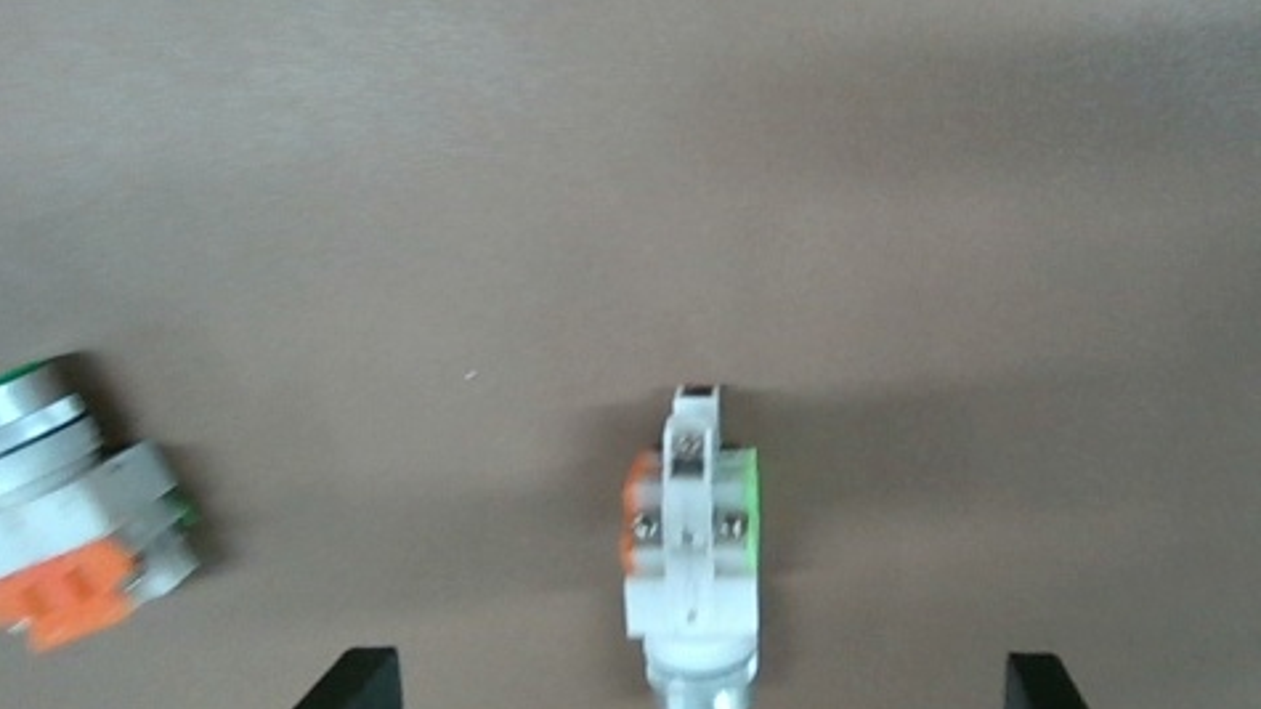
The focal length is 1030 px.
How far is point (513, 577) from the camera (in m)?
0.269
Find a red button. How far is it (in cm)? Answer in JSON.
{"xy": [694, 569], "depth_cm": 22.8}
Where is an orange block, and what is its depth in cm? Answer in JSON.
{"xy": [67, 590], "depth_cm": 23.6}
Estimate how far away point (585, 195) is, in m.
0.246
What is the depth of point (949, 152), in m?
0.247
